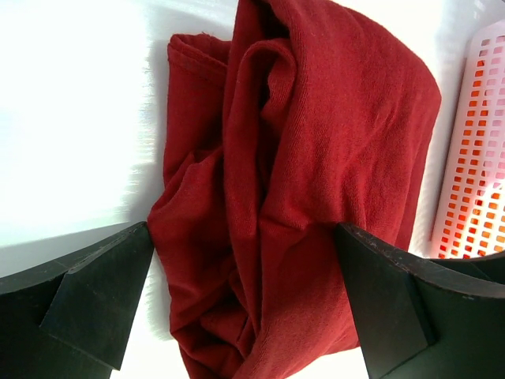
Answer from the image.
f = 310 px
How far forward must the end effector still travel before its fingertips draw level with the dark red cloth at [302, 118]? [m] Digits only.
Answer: 0.006
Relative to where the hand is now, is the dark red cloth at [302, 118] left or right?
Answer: right
